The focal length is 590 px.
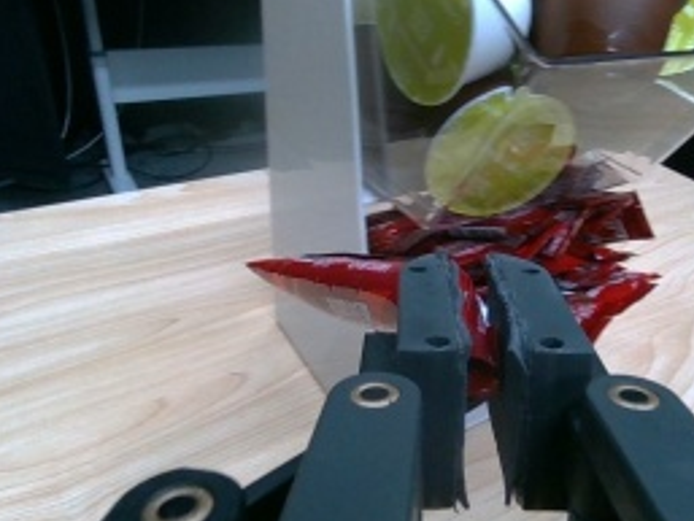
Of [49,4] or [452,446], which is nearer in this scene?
[452,446]

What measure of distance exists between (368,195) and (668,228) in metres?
0.375

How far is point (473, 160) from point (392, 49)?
4.6 centimetres

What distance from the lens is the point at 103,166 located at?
1.881 m

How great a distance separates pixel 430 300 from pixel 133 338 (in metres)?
0.292

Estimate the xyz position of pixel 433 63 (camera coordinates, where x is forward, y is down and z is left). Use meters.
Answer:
(0.180, -0.061, -0.027)

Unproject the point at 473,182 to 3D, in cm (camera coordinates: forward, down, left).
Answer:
(20.1, -2.7, -4.4)

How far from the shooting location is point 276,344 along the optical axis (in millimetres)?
350

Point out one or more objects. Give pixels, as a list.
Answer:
- sachet [344, 279]

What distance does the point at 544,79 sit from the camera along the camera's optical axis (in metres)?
0.153

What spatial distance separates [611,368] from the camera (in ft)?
1.113

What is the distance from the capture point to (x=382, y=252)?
9.44 inches

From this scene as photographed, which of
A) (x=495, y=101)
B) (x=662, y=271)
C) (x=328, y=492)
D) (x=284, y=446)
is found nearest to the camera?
(x=328, y=492)

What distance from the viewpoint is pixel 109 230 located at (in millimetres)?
445

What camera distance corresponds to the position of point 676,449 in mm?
58

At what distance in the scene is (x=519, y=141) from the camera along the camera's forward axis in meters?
0.192

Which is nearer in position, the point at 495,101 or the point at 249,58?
the point at 495,101

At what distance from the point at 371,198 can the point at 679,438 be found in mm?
180
